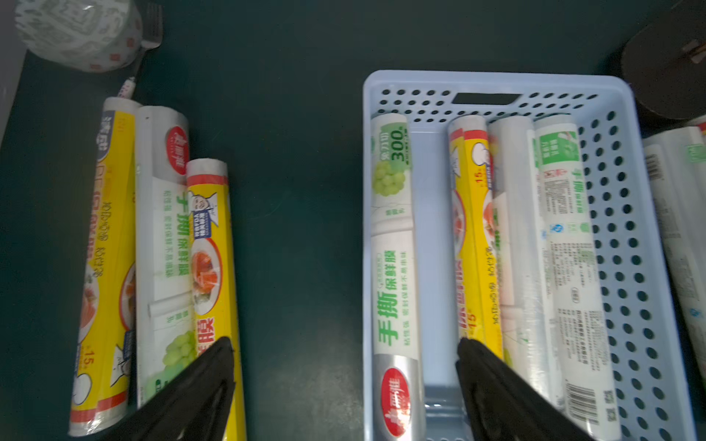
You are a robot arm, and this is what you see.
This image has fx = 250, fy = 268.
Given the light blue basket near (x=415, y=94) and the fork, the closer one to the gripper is the light blue basket.
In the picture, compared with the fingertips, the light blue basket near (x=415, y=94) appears higher.
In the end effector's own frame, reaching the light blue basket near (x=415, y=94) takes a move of 0.066 m to the right, 0.076 m up and 0.209 m forward.
